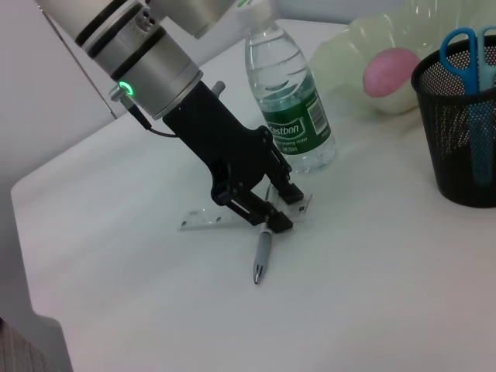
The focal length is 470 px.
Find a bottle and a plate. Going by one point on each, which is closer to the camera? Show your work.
Bottle: at (288, 101), depth: about 43.9 cm
Plate: at (364, 39), depth: about 60.7 cm
Comparison: 43.9 < 60.7
Closer: bottle
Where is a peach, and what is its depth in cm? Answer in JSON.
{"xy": [391, 71], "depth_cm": 48.0}
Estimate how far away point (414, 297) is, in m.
0.327
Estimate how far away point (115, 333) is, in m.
0.419
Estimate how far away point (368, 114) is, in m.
0.535
